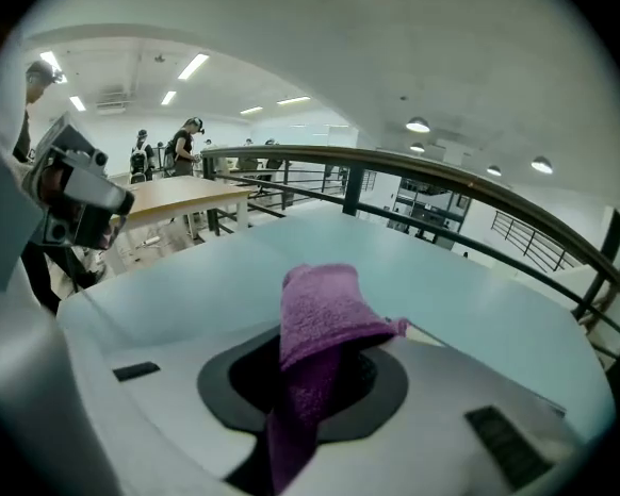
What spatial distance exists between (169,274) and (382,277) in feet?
1.260

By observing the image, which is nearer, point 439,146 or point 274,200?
point 274,200

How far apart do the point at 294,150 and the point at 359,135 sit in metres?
5.130

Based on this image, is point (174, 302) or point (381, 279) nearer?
point (174, 302)

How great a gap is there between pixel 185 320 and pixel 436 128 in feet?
21.351

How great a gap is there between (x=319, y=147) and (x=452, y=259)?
67.1 cm

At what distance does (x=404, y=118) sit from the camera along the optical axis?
11.670 feet

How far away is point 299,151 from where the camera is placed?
27.51 inches

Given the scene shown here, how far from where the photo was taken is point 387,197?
6.221 metres

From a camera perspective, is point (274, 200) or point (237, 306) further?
point (274, 200)

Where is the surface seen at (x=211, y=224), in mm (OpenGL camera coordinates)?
(-1047, 248, -1539)

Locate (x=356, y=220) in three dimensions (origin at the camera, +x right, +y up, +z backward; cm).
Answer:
(16.7, 9.7, -56.4)

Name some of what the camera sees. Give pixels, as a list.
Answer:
- cloth (325,313)

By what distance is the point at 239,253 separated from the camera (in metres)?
0.301

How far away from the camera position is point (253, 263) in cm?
28.2

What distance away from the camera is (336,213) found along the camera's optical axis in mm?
612

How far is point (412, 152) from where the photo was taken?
16.242ft

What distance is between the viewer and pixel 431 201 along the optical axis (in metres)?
5.971
